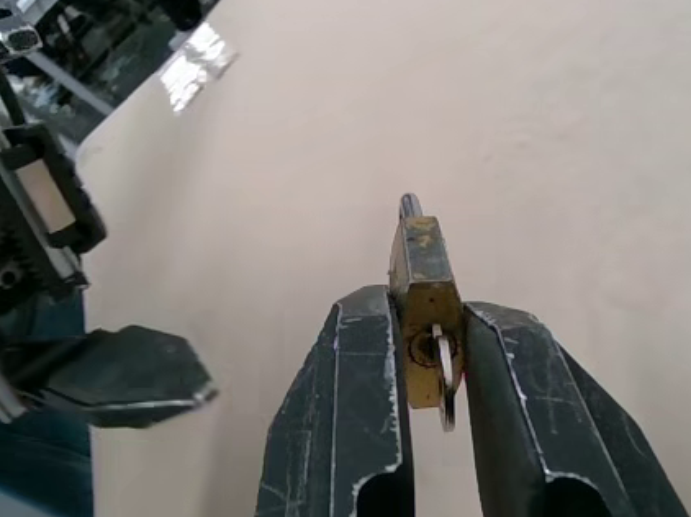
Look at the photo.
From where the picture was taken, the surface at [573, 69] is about 0.235 metres away.
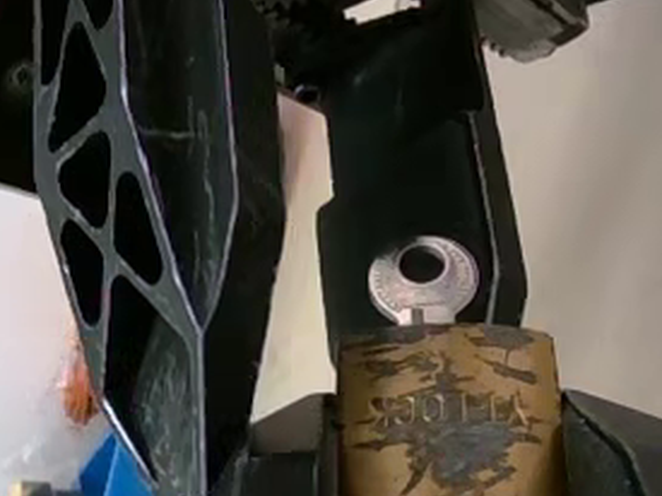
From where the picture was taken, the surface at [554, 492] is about 0.088 metres away.
